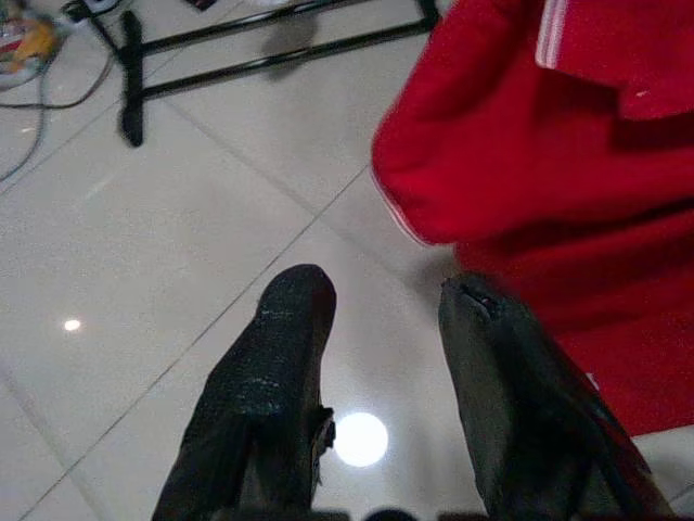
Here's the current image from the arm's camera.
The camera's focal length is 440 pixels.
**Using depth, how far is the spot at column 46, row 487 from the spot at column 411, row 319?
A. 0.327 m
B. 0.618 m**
B. 0.618 m

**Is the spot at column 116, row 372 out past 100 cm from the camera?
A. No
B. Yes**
A. No

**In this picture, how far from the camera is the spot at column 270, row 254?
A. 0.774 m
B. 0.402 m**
A. 0.774 m

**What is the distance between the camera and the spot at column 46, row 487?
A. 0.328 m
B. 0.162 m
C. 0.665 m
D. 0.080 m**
C. 0.665 m

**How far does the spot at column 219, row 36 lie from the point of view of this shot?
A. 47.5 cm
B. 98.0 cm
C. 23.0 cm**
B. 98.0 cm

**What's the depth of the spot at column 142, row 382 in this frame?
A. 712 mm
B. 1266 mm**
A. 712 mm

